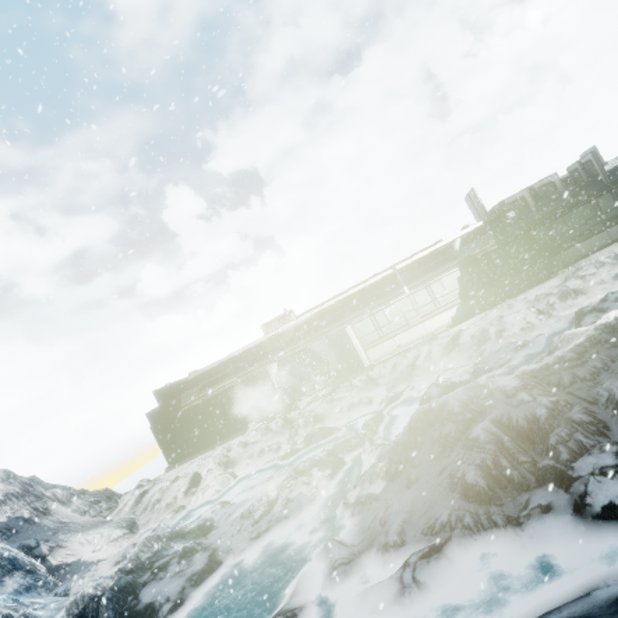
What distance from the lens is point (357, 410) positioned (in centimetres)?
2088

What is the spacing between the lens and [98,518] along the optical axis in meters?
23.9

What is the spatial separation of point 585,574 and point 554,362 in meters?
4.90

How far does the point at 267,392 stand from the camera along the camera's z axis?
89.4 feet

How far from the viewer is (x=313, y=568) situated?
31.4 feet

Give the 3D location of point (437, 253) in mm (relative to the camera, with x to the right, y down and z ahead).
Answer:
(7945, -3405, 27168)

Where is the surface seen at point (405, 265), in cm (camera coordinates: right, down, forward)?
(611, -269, 2791)

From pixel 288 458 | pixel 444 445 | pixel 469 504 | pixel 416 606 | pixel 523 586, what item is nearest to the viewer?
pixel 523 586

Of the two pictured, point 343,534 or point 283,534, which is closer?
point 343,534

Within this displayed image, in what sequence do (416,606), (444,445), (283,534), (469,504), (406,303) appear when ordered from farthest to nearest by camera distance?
(406,303) → (283,534) → (444,445) → (469,504) → (416,606)

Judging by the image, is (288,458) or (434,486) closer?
(434,486)

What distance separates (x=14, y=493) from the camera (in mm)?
23750

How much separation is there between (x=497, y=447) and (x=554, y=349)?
4.01 meters

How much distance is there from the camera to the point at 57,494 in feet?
80.9

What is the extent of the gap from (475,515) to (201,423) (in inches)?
887

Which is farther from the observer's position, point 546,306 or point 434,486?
point 546,306

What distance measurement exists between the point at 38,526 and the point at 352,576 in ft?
67.9

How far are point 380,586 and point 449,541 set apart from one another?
1446 mm

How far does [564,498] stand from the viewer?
7053 mm

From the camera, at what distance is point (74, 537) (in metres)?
21.4

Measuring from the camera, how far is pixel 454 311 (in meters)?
24.7

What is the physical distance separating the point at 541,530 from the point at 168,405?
85.3 ft

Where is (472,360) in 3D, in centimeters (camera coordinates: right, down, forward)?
(711, 226, 1902)
